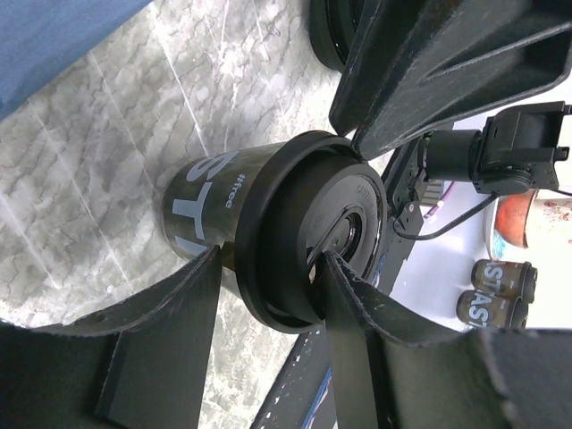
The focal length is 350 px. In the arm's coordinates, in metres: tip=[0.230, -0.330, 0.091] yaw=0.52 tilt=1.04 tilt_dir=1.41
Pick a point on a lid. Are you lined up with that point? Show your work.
Lid: at (307, 242)
Where the gripper would land, going straight down: (271, 258)
Gap right in the picture ≈ -0.004 m
Gap up in the picture ≈ 0.011 m
Picture right, in the arm's axes = (cos(yaw), sin(yaw)) = (cos(0.52), sin(0.52)) = (0.868, 0.497)
Picture up, in the arm's axes = (-sin(yaw), cos(yaw)) = (-0.497, 0.868)
Move = gap right · picture right + gap up · picture up = -0.004 · (0.868, 0.497) + 0.011 · (-0.497, 0.868) = (-0.009, 0.008) m
New position = tip + move = (0.230, -0.330) + (-0.009, 0.008) = (0.221, -0.322) m
Distance to move = √((-0.009)² + 0.008²) = 0.012 m
Lined up (within 0.02 m)? 0.012 < 0.02, so yes
